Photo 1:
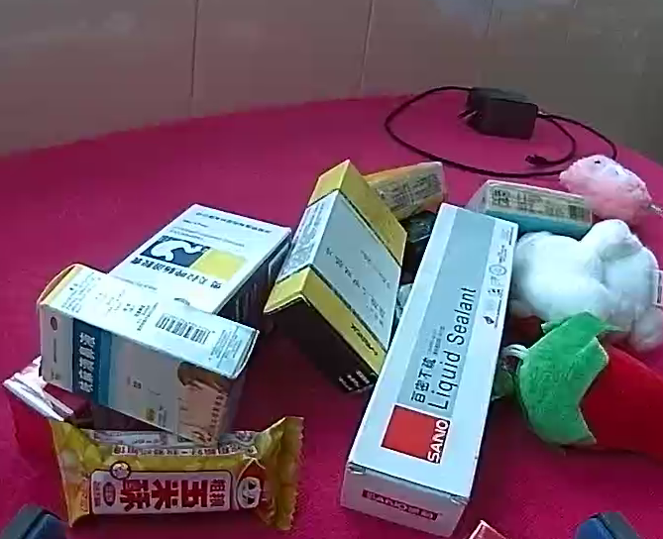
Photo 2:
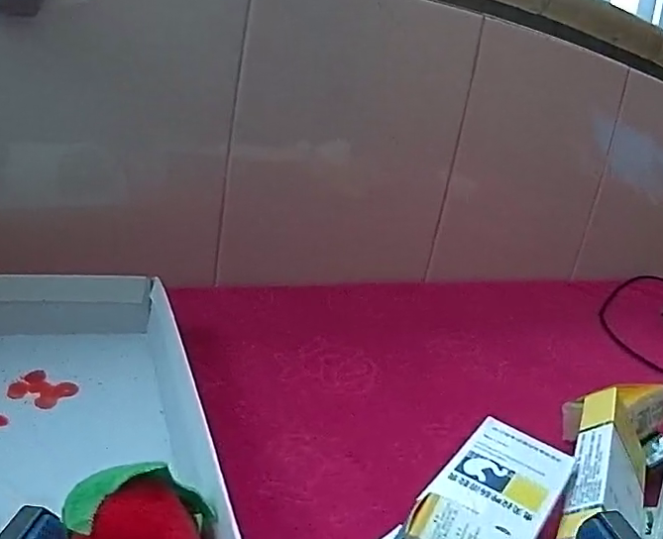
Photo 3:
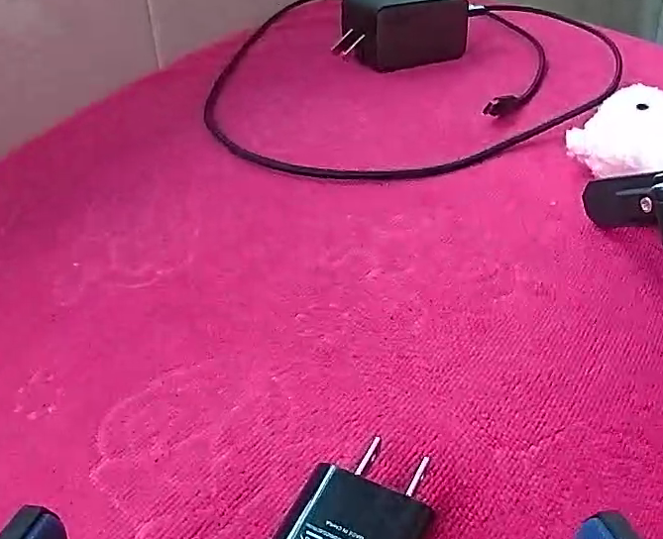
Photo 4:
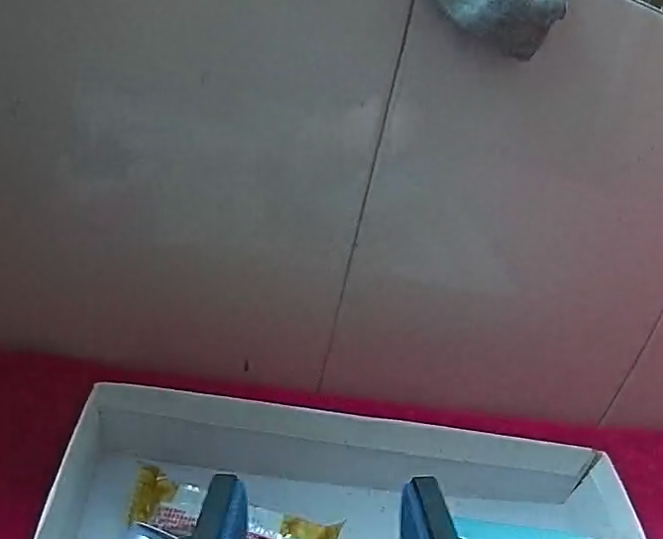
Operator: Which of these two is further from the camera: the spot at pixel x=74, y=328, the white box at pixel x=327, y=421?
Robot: The spot at pixel x=74, y=328.
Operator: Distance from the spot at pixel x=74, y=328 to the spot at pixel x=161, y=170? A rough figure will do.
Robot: Roughly 10cm.
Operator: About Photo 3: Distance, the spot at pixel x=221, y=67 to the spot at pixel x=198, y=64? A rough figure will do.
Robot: Roughly 2cm.
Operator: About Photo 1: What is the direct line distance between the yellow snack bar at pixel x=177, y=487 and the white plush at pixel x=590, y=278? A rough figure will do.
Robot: Roughly 21cm.
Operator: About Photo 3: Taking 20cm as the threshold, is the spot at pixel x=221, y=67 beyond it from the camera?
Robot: Yes.
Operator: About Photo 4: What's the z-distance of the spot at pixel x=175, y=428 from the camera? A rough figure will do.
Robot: Roughly 25cm.
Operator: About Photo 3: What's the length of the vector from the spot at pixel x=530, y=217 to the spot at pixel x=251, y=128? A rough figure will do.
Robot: Roughly 14cm.
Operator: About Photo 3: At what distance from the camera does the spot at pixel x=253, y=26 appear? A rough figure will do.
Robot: Roughly 41cm.
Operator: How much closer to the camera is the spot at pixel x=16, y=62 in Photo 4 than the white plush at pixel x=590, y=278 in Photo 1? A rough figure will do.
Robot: 4cm.
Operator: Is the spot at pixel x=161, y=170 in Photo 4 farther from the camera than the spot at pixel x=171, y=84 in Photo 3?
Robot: No.
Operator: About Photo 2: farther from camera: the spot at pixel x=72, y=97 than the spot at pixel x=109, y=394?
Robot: Yes.
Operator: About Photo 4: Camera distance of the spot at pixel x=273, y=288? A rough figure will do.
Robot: Roughly 31cm.
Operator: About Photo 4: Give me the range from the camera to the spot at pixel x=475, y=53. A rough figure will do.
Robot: Roughly 25cm.
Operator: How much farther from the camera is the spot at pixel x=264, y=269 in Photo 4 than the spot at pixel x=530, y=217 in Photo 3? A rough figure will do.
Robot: 7cm.
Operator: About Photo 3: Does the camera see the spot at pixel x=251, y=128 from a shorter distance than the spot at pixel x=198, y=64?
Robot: Yes.
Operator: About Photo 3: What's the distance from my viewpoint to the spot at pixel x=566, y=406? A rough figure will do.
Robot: Roughly 16cm.
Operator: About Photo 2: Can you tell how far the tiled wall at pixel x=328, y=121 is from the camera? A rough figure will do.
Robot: Roughly 47cm.
